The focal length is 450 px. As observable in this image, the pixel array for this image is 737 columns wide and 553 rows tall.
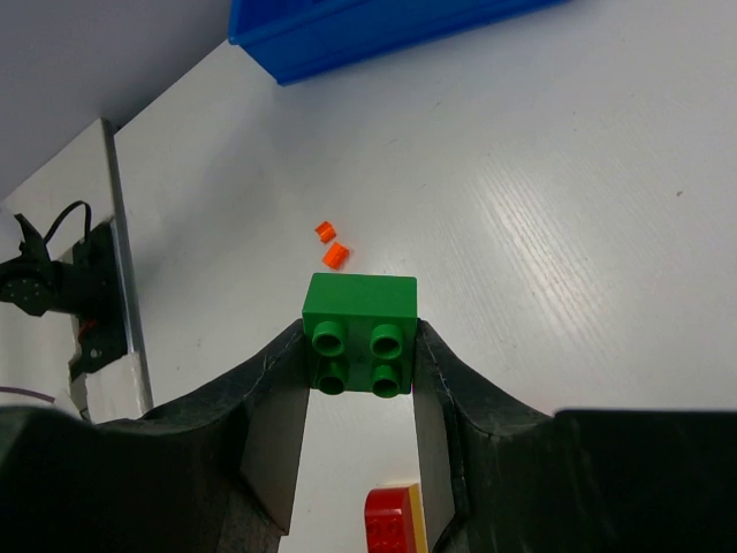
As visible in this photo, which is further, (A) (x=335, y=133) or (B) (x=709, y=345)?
(A) (x=335, y=133)

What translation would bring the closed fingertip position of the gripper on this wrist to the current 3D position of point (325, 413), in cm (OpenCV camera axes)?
(-4.3, 10.9, 26.7)

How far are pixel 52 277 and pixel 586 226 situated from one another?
55.9 centimetres

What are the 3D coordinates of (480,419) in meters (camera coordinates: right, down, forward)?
(0.016, 0.023, 0.070)

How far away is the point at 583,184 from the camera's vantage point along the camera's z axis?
36.4cm

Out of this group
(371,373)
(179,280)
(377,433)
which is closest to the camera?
(371,373)

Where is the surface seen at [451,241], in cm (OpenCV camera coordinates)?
(6.6, -2.9, 40.2)

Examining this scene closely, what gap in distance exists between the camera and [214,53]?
62.6 cm

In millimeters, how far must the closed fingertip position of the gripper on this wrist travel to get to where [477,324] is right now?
243

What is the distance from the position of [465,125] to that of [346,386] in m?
0.349

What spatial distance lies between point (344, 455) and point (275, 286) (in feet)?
0.606

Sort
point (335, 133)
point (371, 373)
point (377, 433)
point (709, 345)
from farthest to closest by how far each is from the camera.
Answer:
point (335, 133) → point (377, 433) → point (709, 345) → point (371, 373)

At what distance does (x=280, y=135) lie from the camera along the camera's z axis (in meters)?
0.529

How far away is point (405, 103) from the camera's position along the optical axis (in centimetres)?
46.1

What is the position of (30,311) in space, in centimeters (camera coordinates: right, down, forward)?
(-39.8, 4.3, 51.3)

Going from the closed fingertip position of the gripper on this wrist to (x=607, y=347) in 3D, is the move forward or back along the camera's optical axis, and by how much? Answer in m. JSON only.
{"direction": "forward", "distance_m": 0.180}

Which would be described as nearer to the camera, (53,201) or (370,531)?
(370,531)

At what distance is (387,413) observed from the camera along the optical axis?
390 mm

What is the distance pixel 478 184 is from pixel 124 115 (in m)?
0.610

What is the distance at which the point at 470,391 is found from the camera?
87 millimetres

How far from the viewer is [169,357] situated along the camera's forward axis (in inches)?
20.51

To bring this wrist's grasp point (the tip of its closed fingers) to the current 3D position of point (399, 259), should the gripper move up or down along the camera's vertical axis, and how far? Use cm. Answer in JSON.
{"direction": "up", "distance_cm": 3.2}

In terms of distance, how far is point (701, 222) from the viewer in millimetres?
322

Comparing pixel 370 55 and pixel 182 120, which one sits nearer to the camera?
pixel 370 55

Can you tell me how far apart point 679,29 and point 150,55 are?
0.653 meters

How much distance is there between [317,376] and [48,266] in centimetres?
50.8

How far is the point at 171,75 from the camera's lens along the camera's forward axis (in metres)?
0.684
